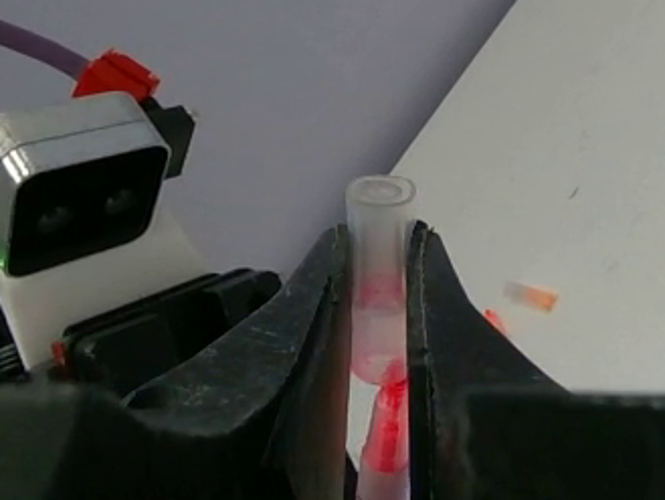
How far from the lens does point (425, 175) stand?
745 millimetres

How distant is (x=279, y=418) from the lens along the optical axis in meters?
0.074

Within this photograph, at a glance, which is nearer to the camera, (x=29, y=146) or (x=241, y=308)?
(x=29, y=146)

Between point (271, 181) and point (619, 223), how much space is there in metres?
0.339

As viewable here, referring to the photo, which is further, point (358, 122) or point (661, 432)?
point (358, 122)

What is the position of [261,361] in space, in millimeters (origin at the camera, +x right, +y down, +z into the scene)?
(-7, 12, 89)

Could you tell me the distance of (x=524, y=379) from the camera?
0.266ft

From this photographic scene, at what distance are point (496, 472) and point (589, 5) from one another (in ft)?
2.401

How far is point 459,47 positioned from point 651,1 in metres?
0.213

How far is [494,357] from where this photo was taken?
0.088 meters

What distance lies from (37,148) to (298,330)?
126 mm

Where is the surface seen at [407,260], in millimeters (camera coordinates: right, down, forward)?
(13, 2, 133)

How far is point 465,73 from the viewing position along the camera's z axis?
2.545 ft

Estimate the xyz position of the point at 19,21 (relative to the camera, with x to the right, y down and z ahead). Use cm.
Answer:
(-24.2, -17.7, 62.1)

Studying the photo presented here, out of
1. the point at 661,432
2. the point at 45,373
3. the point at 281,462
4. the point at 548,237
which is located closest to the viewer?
the point at 661,432

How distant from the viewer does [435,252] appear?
13.1 centimetres

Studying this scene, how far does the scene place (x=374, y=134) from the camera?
79.2 centimetres

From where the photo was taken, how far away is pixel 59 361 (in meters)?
0.223

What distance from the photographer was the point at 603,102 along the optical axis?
621 mm

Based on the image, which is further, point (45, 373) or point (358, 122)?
point (358, 122)

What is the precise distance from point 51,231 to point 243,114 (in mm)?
525

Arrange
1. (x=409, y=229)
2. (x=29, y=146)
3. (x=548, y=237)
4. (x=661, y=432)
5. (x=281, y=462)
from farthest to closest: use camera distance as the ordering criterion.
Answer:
(x=548, y=237)
(x=29, y=146)
(x=409, y=229)
(x=281, y=462)
(x=661, y=432)

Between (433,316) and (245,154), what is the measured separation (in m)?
0.655
